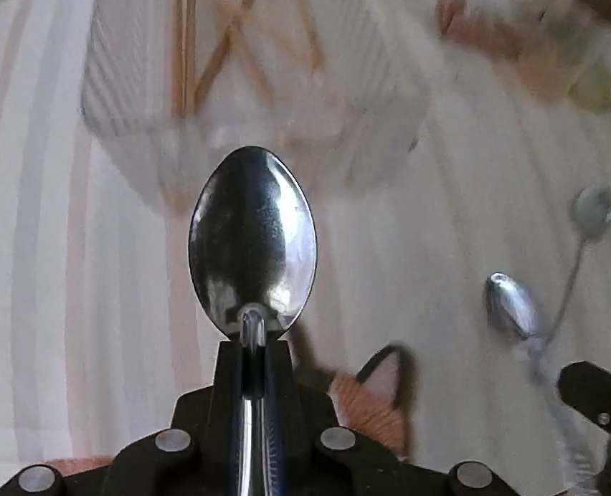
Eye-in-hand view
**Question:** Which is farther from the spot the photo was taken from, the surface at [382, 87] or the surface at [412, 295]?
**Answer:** the surface at [382, 87]

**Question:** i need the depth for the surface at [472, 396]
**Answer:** approx. 25.4 cm

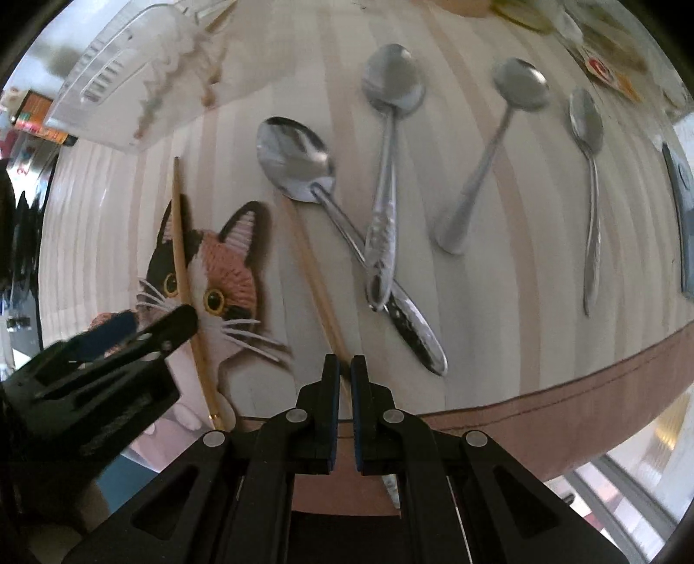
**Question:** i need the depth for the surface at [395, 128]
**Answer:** approx. 11.4 cm

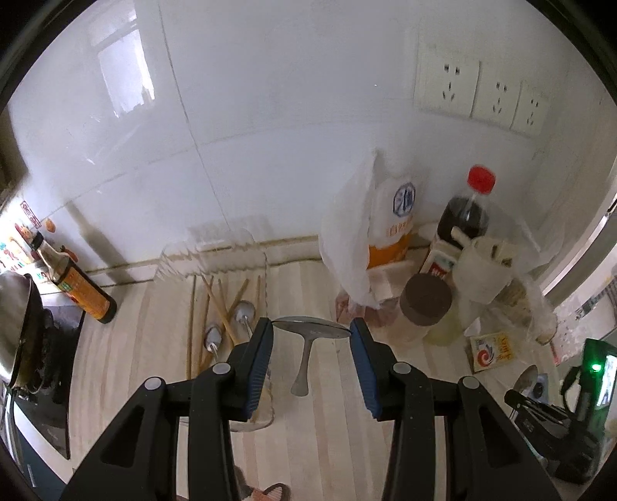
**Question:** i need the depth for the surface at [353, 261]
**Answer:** approx. 26.7 cm

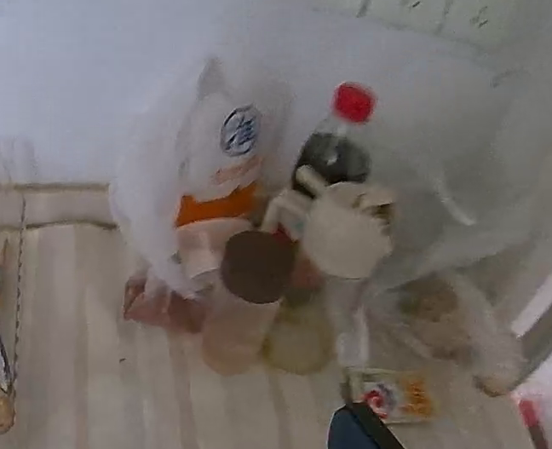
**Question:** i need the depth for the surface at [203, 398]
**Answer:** approx. 41.4 cm

